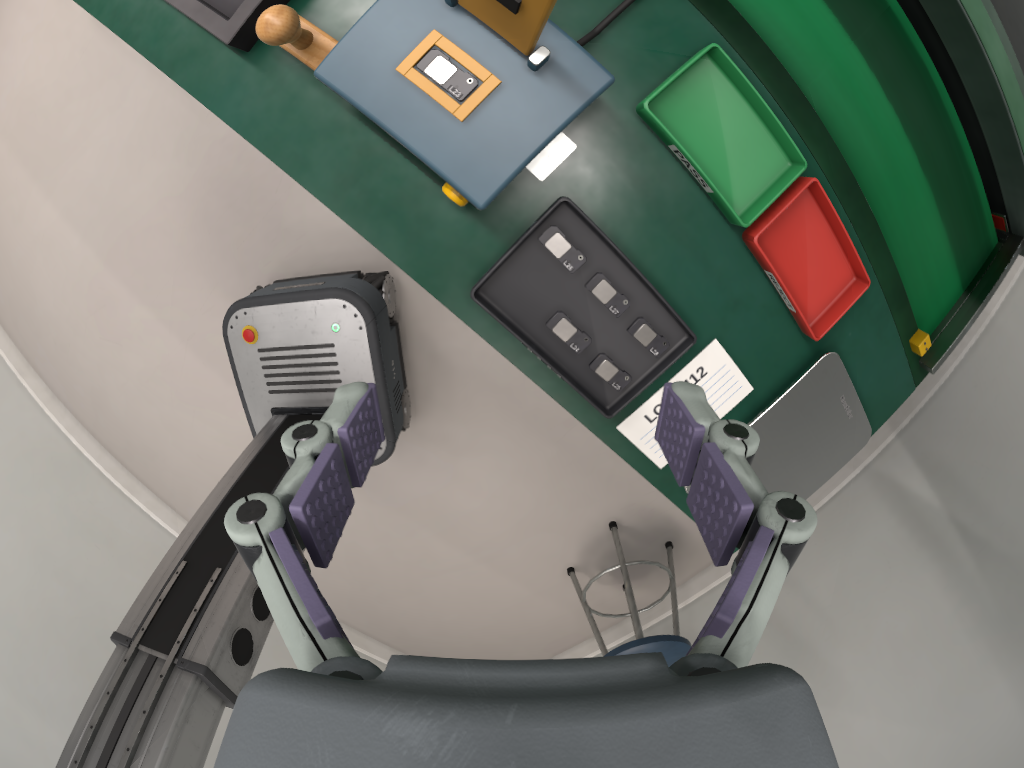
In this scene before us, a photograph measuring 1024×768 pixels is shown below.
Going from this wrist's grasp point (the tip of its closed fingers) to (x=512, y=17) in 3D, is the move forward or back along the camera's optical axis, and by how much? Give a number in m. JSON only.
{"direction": "forward", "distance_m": 0.044}

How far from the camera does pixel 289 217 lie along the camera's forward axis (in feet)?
3.332

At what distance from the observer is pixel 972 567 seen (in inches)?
28.19

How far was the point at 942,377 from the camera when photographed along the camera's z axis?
1.141 meters

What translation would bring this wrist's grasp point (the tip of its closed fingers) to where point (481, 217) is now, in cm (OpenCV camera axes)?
(-2.7, -14.3, 18.9)

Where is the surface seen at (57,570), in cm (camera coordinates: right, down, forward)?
(-169.8, 69.7, 89.0)

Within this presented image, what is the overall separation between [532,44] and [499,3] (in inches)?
1.31

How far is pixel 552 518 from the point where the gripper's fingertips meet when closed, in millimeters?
1410

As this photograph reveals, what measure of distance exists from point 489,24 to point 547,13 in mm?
64

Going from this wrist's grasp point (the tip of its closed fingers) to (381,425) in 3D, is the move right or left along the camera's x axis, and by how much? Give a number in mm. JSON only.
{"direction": "left", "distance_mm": 47}

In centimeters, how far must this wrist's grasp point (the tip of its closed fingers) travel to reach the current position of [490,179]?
18.9

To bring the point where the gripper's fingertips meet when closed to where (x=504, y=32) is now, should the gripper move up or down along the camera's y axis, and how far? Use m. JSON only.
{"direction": "up", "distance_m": 0.224}

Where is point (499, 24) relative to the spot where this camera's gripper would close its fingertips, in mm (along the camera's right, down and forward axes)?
(-10, -225, 60)

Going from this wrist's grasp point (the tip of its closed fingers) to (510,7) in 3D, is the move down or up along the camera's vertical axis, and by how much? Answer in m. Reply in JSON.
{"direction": "up", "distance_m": 0.209}

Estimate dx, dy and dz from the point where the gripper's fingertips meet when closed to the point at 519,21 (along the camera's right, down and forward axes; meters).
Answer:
(0.001, -0.211, 0.044)

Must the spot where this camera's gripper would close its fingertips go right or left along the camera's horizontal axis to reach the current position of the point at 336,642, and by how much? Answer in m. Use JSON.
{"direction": "left", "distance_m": 0.034}

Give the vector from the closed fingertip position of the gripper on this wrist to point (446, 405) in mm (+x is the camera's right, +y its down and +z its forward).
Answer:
(-194, 51, 1128)

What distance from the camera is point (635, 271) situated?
33.3 centimetres

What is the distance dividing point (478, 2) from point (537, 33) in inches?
1.76

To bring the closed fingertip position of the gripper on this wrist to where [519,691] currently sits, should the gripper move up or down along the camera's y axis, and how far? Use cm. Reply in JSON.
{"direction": "down", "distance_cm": 2.6}
